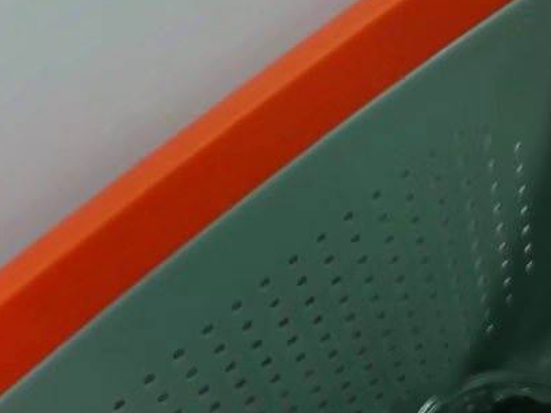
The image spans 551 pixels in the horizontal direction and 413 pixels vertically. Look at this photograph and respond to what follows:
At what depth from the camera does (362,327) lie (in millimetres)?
260

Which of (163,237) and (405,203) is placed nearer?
(163,237)

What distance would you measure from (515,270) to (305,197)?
0.379 ft

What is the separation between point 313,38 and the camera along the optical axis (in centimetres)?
19.8

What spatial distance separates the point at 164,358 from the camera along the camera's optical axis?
0.212 meters

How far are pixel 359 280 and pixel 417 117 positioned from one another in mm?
53

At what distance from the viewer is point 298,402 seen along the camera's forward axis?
0.261 metres

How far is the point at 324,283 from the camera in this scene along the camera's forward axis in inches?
9.30

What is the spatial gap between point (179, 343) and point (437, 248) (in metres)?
0.092

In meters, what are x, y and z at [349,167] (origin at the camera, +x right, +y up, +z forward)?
(0.019, 0.010, 0.218)

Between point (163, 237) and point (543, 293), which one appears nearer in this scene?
point (163, 237)

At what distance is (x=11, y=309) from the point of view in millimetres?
177

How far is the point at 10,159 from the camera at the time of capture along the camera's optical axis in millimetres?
189

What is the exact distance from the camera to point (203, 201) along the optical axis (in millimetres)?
194

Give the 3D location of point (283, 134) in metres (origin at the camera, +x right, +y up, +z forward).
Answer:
(0.002, 0.017, 0.199)

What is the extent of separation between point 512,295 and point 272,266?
0.399 feet

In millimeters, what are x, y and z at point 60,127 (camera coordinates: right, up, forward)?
(-51, 19, 193)

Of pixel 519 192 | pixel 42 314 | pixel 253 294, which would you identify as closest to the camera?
pixel 42 314

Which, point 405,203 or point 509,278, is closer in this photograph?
point 405,203

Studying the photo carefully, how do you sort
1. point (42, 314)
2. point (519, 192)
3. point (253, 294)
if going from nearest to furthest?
point (42, 314), point (253, 294), point (519, 192)

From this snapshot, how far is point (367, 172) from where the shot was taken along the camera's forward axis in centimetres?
22.2

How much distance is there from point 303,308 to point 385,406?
78 millimetres

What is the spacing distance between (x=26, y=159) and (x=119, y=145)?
0.024 m
